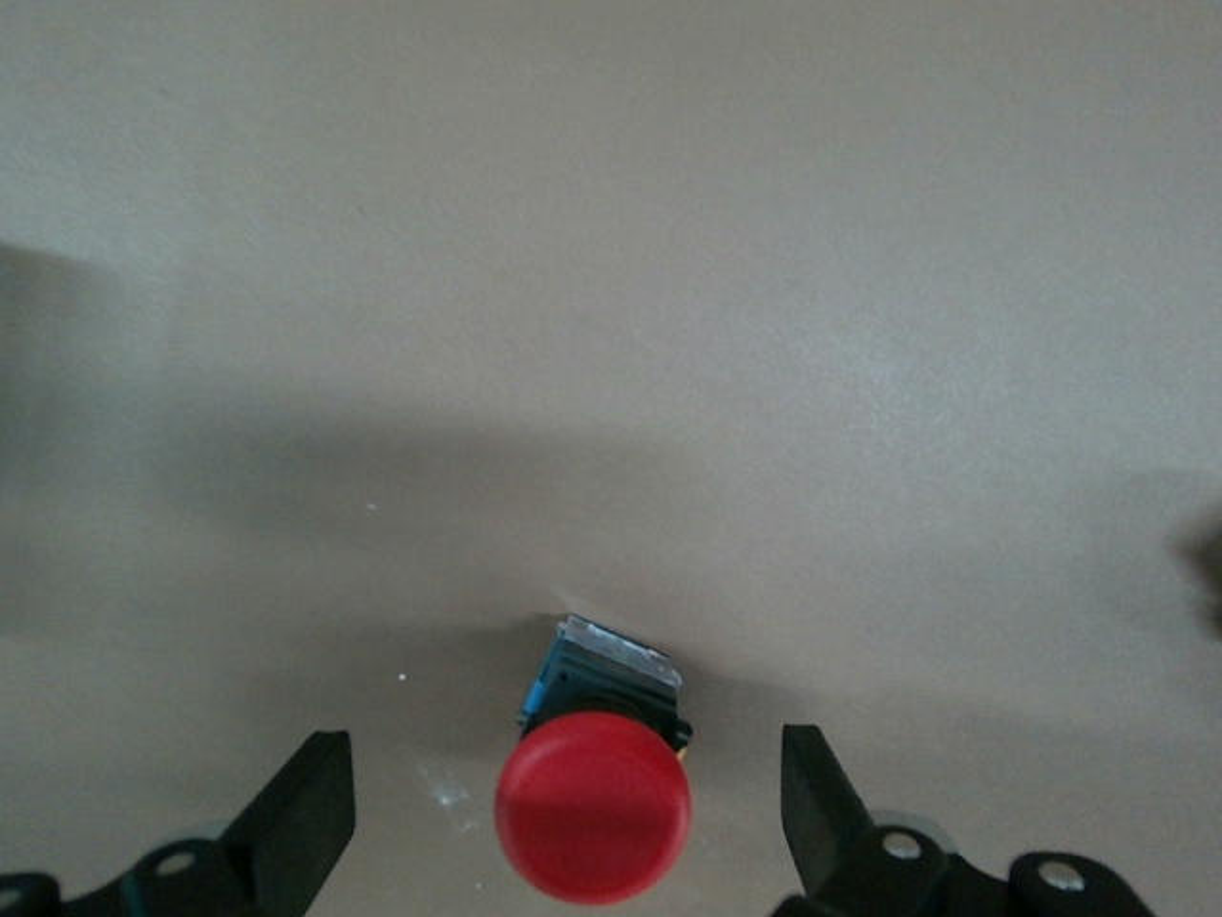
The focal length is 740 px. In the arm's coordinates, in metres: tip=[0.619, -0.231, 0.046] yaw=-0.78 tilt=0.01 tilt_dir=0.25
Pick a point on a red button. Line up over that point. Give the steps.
Red button: at (592, 793)
Where the gripper would land: (570, 746)
Offset right in the picture ≈ 0.006 m
Offset up in the picture ≈ -0.006 m
Picture right, in the arm's axes = (cos(yaw), sin(yaw)) = (cos(-0.78), sin(-0.78)) = (0.711, -0.703)
Picture up, in the arm's axes = (-sin(yaw), cos(yaw)) = (0.703, 0.711)
Move = offset right × picture right + offset up × picture up = 0.006 × (0.711, -0.703) + (-0.006) × (0.703, 0.711) = (0.000, -0.008) m
Goal = tip + move = (0.619, -0.231) + (0.000, -0.008) = (0.619, -0.239) m
Length of the move = √(0.000² + (-0.008)²) = 0.008 m
Lined up before moving (within 0.02 m)? 0.008 < 0.02, so yes
